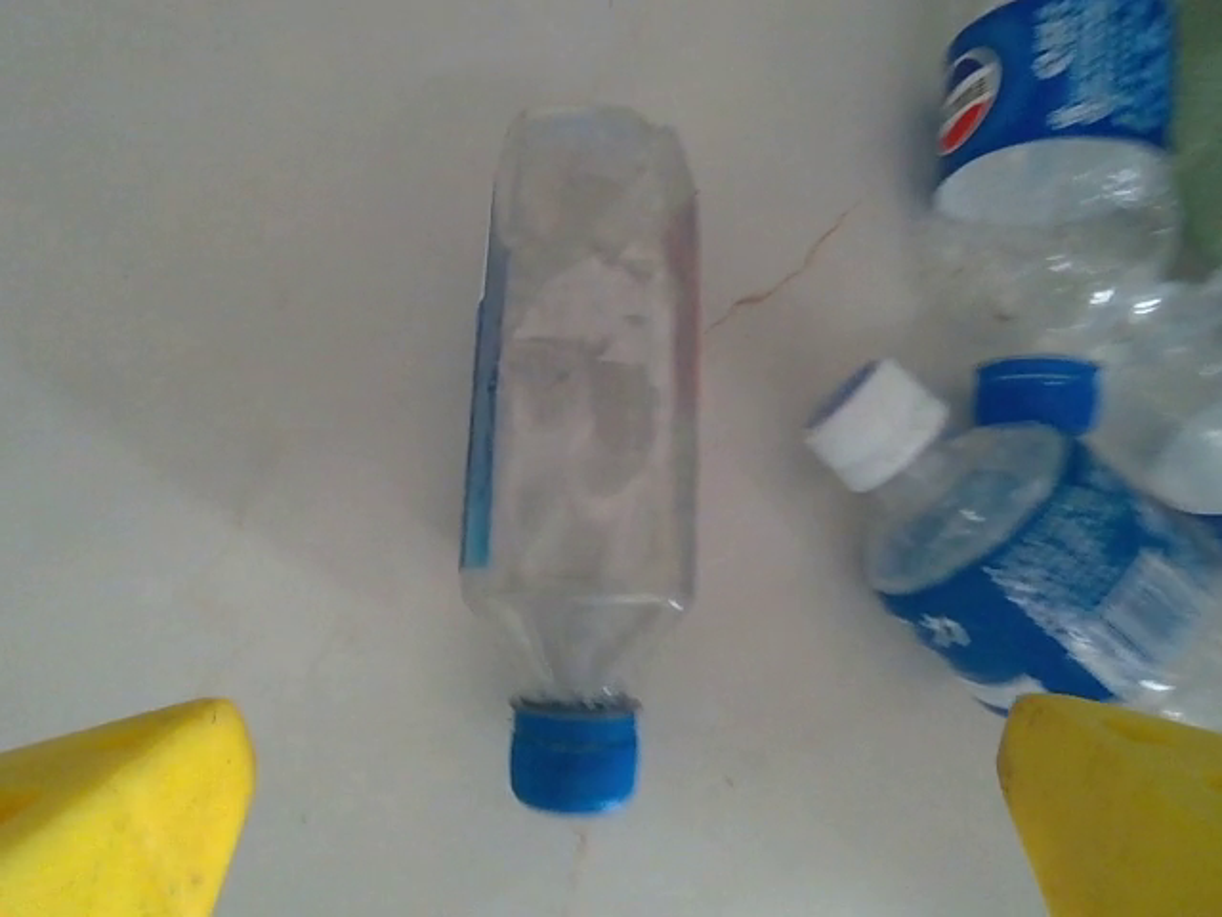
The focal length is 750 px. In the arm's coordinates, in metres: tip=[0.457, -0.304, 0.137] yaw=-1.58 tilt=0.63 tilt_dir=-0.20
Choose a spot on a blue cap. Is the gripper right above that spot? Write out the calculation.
Blue cap: at (575, 749)
Where the gripper would land: (576, 668)
Error right in the picture ≈ 0.000 m
Error up in the picture ≈ -0.018 m
Picture right, in the arm's axes = (cos(yaw), sin(yaw)) = (cos(-1.58), sin(-1.58)) = (-0.009, -1.000)
Picture up, in the arm's axes = (-sin(yaw), cos(yaw)) = (1.000, -0.009)
Move = error right * picture right + error up * picture up = 0.000 * (-0.009, -1.000) + (-0.018) * (1.000, -0.009) = (-0.018, 0.000) m
Goal = tip + move = (0.457, -0.304) + (-0.018, 0.000) = (0.439, -0.304) m
Length of the move = sqrt((-0.018)^2 + 0.000^2) = 0.018 m
Lined up (within 0.02 m)? 0.018 < 0.02, so yes
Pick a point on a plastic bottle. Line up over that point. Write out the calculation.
Plastic bottle: at (1054, 220)
Where the gripper would land: (576, 668)
Error right in the picture ≈ 0.129 m
Error up in the picture ≈ 0.113 m
Picture right, in the arm's axes = (cos(yaw), sin(yaw)) = (cos(-1.58), sin(-1.58)) = (-0.009, -1.000)
Picture up, in the arm's axes = (-sin(yaw), cos(yaw)) = (1.000, -0.009)
Move = error right * picture right + error up * picture up = 0.129 * (-0.009, -1.000) + 0.113 * (1.000, -0.009) = (0.112, -0.130) m
Goal = tip + move = (0.457, -0.304) + (0.112, -0.130) = (0.569, -0.434) m
Length of the move = sqrt(0.112^2 + (-0.130)^2) = 0.172 m
Lined up to begin with (within 0.02 m)? 0.172 >= 0.02, so no
